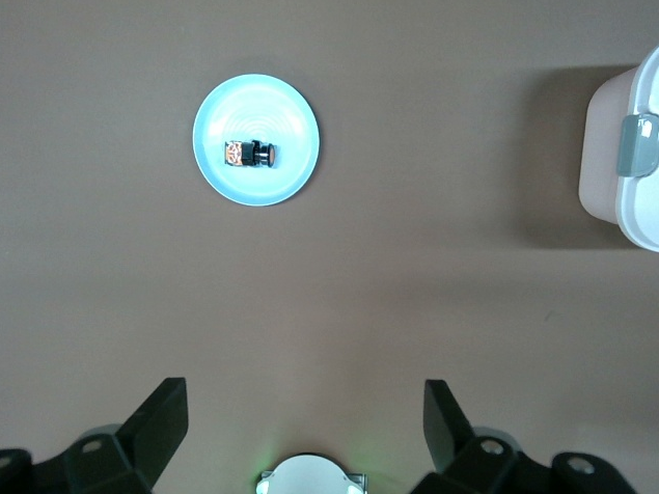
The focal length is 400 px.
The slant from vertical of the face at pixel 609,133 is 10°.
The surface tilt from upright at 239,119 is 88°.
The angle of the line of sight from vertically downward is 13°.
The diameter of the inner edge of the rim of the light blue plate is 17 cm.
